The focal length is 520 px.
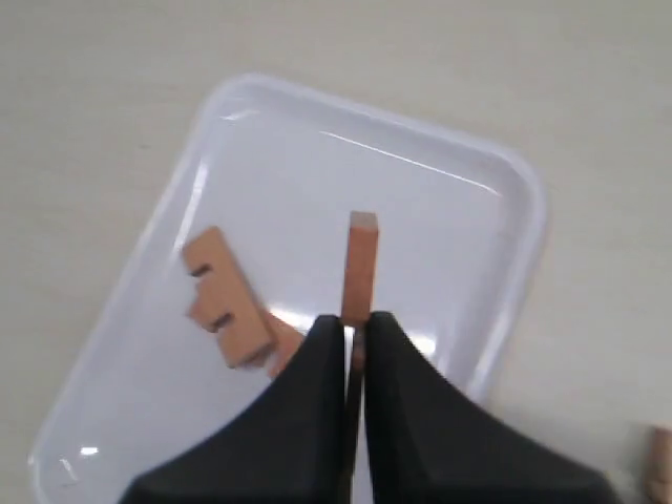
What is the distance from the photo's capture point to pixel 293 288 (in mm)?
266

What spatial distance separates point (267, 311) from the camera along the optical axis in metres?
0.262

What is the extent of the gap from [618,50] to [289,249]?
0.623ft

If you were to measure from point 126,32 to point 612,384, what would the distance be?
35.1 cm

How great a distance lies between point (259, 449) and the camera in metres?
0.063

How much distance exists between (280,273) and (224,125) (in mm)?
98

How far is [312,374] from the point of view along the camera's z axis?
0.284 feet

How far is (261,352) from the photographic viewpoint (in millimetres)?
258

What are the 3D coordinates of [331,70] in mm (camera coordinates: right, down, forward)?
(-2, -92, 298)

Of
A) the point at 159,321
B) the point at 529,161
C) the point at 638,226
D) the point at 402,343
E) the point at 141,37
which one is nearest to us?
the point at 402,343

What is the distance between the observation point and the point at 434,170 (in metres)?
0.262

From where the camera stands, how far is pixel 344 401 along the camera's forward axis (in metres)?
0.105

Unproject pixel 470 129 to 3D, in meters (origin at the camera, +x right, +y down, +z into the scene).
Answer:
(0.069, -0.051, 0.264)

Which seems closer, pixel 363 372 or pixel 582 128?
pixel 363 372

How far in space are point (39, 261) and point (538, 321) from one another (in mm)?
287

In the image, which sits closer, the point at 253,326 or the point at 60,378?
the point at 253,326

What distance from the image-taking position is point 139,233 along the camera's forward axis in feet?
1.003

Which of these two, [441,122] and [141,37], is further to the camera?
[141,37]

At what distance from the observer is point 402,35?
0.953ft

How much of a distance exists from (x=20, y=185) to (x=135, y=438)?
0.187 m

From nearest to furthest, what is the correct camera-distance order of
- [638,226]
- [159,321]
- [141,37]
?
1. [638,226]
2. [159,321]
3. [141,37]

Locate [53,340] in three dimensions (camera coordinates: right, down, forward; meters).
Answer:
(-0.162, 0.063, 0.301)

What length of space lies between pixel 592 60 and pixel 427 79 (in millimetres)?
80
